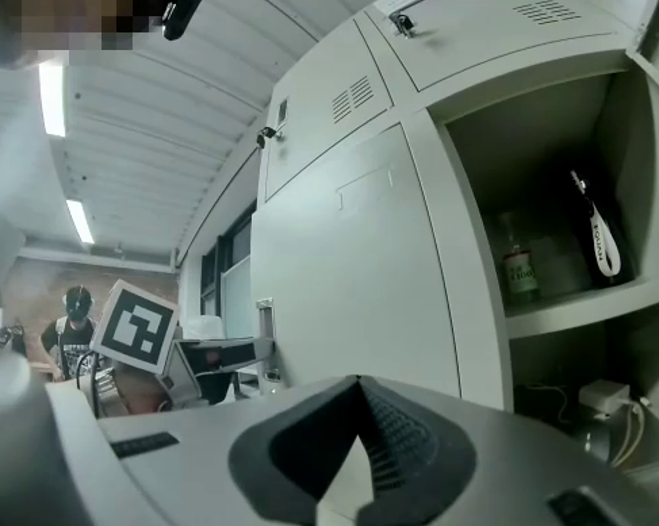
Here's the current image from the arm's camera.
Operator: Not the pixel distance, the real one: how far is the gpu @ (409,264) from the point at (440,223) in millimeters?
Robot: Not visible
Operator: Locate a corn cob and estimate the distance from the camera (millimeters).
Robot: Can't see any corn cob
